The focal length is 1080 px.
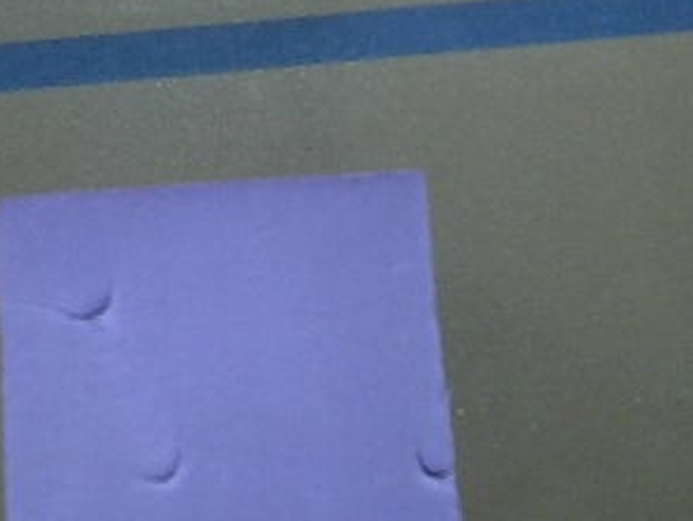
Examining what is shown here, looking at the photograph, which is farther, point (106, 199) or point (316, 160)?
point (316, 160)

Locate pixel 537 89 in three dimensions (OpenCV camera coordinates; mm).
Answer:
(37, -33, 221)

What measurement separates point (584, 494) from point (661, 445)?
0.02 meters

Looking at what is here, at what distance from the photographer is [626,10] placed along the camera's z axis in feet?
0.74

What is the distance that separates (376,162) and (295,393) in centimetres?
8.0

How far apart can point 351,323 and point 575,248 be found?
0.08 m

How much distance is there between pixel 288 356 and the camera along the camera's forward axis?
14.7 cm

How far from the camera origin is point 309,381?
146mm

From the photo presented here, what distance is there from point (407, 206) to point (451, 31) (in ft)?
0.26

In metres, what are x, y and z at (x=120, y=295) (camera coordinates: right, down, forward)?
(-0.031, 0.005, 0.146)

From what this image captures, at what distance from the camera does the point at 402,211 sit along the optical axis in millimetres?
152

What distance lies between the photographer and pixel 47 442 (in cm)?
14.1

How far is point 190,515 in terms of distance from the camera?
14.1 centimetres

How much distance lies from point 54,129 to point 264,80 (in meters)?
0.04

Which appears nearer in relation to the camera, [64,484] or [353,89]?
[64,484]

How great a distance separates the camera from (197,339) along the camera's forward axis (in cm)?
14.6

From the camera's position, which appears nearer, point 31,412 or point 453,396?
point 31,412

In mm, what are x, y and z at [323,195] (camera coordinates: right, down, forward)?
(-3, -9, 152)

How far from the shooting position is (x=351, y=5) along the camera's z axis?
0.725 ft

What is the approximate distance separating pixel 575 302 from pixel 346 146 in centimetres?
5.3

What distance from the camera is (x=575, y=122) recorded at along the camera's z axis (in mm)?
221
